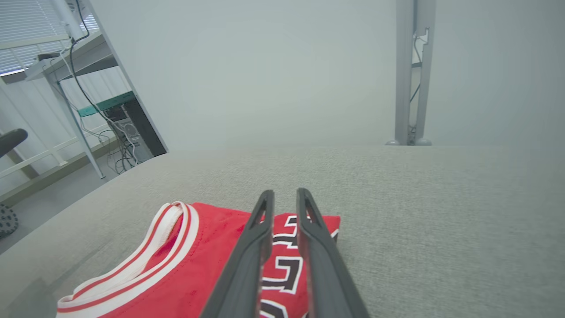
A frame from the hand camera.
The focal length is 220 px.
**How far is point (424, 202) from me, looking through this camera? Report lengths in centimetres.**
21.8 centimetres.

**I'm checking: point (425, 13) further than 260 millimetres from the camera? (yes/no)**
Yes.

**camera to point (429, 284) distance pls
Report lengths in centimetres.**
15.1 centimetres.

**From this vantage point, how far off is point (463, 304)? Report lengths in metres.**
0.136 metres.

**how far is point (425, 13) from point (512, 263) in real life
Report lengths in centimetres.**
53.0 centimetres.

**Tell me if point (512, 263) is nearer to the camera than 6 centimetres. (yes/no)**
No.

